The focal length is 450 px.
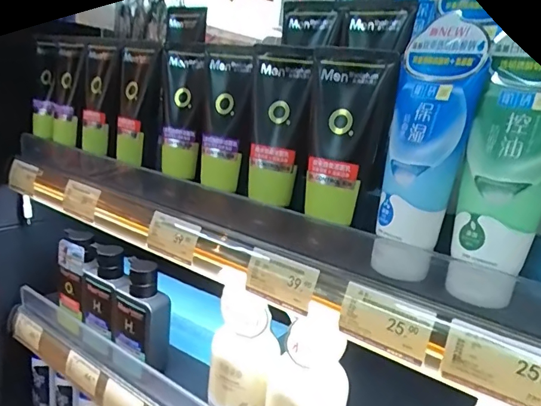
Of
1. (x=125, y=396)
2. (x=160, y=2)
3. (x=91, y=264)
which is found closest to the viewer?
(x=125, y=396)

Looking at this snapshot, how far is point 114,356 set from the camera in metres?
0.543

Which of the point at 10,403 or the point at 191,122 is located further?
the point at 10,403

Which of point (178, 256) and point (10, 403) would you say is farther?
point (10, 403)

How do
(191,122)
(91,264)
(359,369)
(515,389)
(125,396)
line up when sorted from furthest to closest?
(91,264)
(125,396)
(191,122)
(359,369)
(515,389)

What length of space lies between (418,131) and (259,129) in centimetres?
14.0

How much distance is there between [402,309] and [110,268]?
384mm

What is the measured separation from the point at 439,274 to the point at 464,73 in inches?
5.62

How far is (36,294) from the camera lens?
65.5 centimetres

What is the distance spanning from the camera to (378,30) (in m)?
0.370

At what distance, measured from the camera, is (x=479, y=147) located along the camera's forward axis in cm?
29.7

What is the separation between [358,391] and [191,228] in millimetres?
221

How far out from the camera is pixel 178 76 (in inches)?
17.74

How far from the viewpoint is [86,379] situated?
0.566 meters

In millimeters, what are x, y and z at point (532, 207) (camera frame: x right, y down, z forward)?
(165, 3, 282)

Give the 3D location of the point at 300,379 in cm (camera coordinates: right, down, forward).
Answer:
(2.8, 16.5, 42.0)

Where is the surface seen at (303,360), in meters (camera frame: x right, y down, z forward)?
(0.030, 0.142, 0.405)

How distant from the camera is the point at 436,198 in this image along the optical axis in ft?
1.025

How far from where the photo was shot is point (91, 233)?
0.588 m

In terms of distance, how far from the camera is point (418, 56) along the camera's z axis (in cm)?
32.3

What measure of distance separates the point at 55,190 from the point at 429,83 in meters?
0.456

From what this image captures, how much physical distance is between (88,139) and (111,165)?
0.178 ft

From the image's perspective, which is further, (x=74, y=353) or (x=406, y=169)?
(x=74, y=353)
